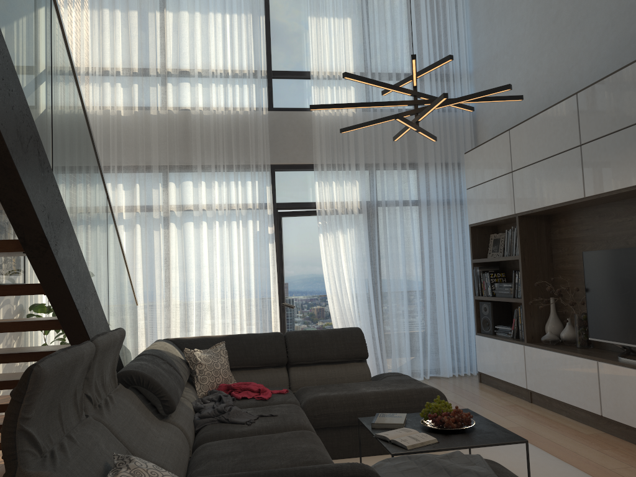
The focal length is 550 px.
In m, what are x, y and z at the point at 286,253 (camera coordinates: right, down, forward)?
(-0.37, 0.17, 6.47)

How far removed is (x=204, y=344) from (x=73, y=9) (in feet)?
13.1

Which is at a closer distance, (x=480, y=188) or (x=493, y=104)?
(x=480, y=188)

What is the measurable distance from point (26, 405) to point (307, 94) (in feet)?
17.9

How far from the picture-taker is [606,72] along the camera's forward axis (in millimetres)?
4269

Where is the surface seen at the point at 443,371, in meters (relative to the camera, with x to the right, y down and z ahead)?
(1.41, 1.49, 6.18)

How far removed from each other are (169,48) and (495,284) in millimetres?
4300

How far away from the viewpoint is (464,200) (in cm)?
638

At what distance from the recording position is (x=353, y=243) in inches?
239

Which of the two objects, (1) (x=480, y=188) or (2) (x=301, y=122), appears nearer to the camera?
(1) (x=480, y=188)

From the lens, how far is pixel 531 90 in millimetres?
5319

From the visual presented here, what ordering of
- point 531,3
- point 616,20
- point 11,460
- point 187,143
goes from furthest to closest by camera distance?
point 187,143 → point 531,3 → point 616,20 → point 11,460

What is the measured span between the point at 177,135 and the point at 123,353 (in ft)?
9.51

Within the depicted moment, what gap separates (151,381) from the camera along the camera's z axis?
280 cm

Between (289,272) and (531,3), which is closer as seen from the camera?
(531,3)

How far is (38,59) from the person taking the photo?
7.12ft

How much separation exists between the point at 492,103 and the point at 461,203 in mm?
1172

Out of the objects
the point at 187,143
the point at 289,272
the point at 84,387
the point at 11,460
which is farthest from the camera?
the point at 289,272

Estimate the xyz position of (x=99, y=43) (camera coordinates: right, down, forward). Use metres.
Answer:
(-2.30, -2.06, 5.81)

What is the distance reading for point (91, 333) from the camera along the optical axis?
2.70 meters

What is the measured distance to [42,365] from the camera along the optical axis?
1.55 metres

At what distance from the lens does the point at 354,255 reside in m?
6.05

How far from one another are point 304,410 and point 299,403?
8 centimetres
